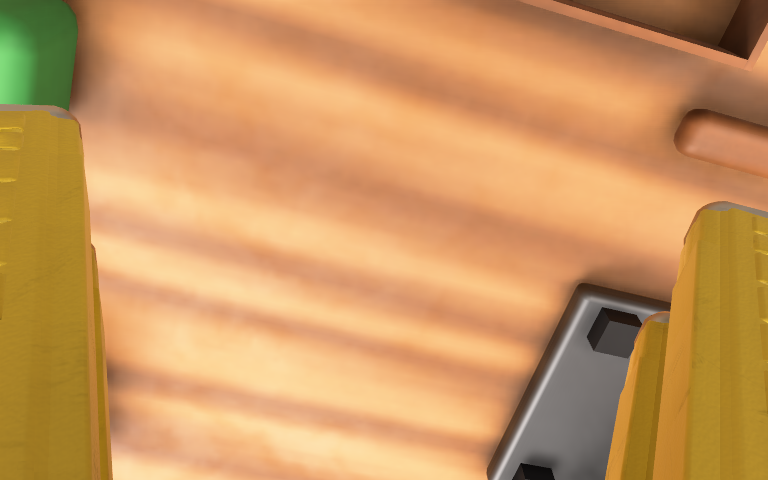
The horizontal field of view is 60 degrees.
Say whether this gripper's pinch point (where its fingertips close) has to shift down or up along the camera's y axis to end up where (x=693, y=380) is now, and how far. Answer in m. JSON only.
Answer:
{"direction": "down", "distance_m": 0.019}

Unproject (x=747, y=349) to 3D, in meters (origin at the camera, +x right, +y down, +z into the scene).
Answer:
(0.053, 0.016, 0.097)

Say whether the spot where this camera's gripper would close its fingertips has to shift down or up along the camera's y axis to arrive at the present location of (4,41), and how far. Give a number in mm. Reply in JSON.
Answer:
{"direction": "up", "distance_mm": 56}

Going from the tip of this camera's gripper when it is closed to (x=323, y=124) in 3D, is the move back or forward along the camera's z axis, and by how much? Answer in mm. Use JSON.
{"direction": "forward", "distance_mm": 107}

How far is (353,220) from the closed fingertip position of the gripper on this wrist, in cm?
12.7

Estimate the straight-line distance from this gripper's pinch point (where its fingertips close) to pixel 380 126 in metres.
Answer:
0.116

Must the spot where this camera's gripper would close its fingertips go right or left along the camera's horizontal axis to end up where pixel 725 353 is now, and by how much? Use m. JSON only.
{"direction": "right", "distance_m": 0.049}

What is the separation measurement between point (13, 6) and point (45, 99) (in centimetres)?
2.9

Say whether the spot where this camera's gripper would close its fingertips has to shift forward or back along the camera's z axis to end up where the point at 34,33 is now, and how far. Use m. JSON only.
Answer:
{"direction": "forward", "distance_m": 0.049}

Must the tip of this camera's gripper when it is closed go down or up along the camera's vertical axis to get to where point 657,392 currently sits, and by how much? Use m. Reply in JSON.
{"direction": "down", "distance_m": 0.030}

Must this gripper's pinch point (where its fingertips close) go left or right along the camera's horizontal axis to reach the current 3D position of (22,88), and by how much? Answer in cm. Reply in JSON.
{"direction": "left", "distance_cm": 10.6}

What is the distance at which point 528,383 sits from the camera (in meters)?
0.315

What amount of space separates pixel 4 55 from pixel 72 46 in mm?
37

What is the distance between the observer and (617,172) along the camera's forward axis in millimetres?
267

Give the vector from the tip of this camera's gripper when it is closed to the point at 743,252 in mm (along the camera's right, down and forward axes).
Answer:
(64, 2, -27)

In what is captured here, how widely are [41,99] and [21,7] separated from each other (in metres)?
0.027

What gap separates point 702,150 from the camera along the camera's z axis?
244mm

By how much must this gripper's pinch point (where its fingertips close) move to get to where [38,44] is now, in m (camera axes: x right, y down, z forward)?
(-0.102, -0.058, 0.051)

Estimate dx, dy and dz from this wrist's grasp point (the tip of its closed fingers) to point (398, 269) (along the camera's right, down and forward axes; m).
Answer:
(0.006, 0.012, 0.138)

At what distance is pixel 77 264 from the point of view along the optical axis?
93 millimetres
